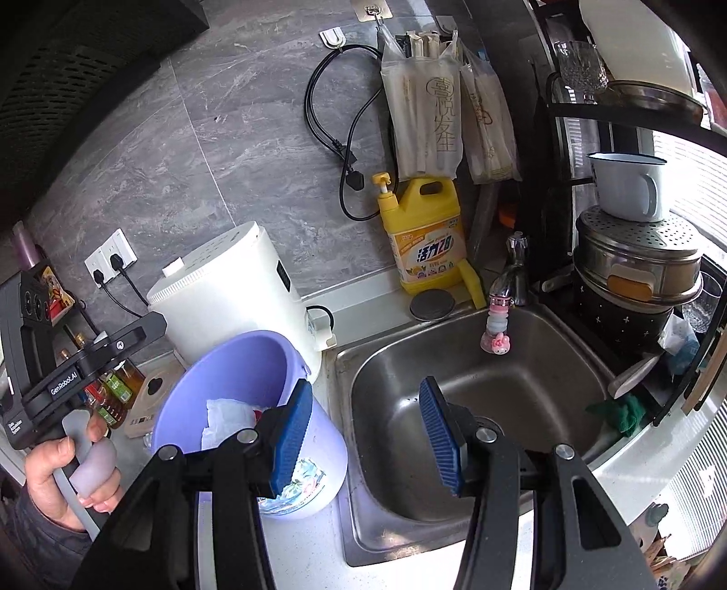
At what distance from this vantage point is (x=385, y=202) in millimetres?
450

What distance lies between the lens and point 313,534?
0.803ft

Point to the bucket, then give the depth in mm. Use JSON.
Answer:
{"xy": [236, 363], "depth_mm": 317}

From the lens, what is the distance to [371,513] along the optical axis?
25.3 centimetres

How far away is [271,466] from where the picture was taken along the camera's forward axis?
0.06m

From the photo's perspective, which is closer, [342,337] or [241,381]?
[241,381]

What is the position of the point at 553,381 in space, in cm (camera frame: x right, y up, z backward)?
(32.8, -12.1, -38.9)

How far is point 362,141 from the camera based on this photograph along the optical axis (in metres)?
0.44

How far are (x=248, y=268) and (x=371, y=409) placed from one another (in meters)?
0.29

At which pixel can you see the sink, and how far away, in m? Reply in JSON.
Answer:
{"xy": [500, 409], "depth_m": 0.453}

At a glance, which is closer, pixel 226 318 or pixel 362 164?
pixel 226 318

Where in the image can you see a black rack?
(636, 115)

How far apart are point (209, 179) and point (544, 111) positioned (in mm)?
608

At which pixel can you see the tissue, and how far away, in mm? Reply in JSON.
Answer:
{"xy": [227, 418], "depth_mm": 319}

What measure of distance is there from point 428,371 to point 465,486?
47.3 centimetres

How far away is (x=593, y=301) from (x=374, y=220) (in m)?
0.42

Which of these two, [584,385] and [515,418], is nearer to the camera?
[584,385]

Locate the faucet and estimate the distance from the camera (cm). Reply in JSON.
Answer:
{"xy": [514, 272], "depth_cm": 35.1}

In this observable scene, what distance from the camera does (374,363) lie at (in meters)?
0.47

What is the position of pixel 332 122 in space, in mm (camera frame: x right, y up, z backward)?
(-54, 335, -412)

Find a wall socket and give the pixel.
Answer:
(112,259)

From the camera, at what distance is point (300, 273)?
1.856 ft

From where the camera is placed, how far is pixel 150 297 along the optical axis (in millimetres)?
301
